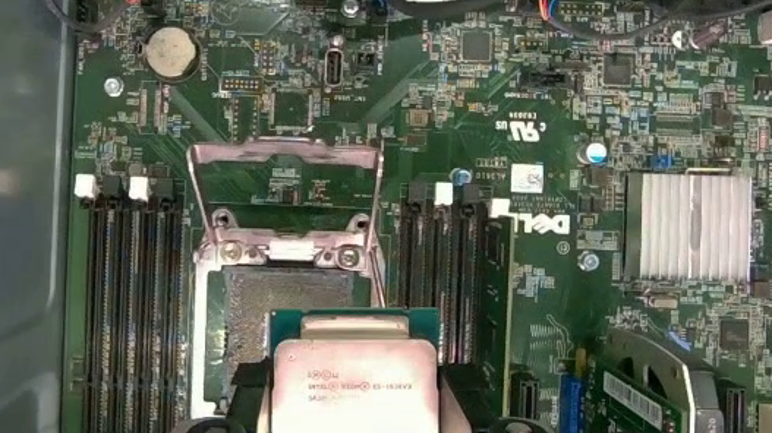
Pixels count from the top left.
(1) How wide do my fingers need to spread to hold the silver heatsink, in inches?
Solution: 1.9in.
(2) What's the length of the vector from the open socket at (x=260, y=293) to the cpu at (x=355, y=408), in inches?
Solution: 3.7in.
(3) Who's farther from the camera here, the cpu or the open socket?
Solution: The open socket.
